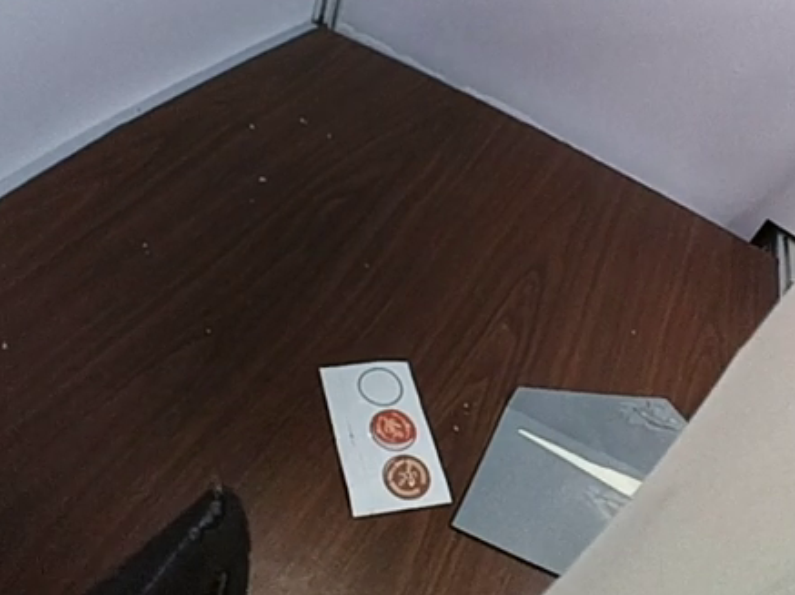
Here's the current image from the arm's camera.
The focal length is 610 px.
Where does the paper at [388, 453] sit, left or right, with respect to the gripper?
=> left
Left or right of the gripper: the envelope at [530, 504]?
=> right
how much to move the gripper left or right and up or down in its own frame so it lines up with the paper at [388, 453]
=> left: 45 mm and down: 219 mm
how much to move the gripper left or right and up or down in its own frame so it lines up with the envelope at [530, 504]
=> right: 51 mm and down: 254 mm
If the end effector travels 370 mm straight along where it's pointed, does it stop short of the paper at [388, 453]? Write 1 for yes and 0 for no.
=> 0
